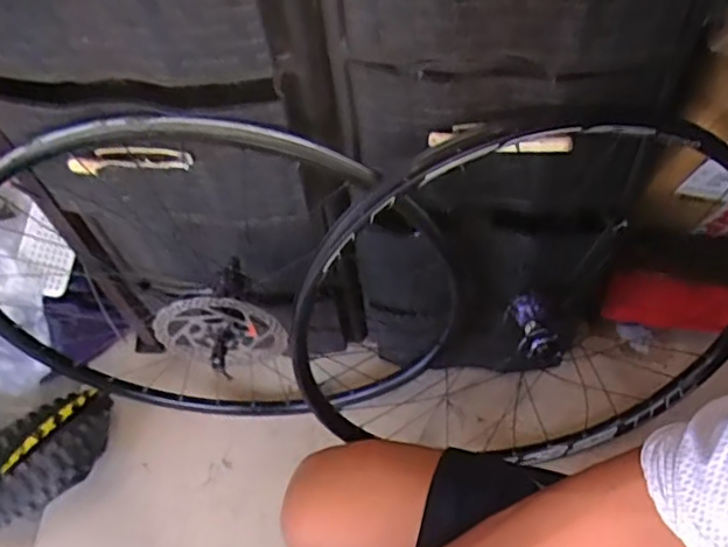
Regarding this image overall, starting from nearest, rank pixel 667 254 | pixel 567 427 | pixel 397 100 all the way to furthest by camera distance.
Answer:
pixel 397 100, pixel 667 254, pixel 567 427

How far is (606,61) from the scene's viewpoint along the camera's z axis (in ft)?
1.894

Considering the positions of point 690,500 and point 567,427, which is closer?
point 690,500

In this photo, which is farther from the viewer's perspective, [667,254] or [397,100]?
[667,254]

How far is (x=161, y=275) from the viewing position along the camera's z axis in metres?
0.970

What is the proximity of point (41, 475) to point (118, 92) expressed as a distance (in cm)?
60.4

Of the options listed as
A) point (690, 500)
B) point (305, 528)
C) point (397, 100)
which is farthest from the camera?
point (397, 100)

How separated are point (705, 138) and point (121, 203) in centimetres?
61.5

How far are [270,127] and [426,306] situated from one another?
0.339 metres

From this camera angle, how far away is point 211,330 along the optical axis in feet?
2.723

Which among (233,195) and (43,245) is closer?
(233,195)

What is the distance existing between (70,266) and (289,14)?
55.5cm

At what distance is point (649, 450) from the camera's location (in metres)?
0.382

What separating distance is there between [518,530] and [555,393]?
0.673 meters

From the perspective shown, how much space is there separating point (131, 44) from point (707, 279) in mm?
801

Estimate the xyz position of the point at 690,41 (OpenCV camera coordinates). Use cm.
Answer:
(29.0, -20.6, 57.9)

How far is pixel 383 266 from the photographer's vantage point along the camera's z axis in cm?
84.2

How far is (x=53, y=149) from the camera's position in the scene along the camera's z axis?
650 mm

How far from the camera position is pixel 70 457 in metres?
0.987

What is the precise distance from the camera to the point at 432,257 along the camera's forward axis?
77.2 centimetres

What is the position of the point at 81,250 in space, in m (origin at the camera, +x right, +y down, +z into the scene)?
(-0.377, -0.031, 0.941)

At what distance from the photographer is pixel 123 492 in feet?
3.431

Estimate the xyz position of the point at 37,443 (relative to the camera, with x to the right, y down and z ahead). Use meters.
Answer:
(-0.454, 0.239, 0.989)
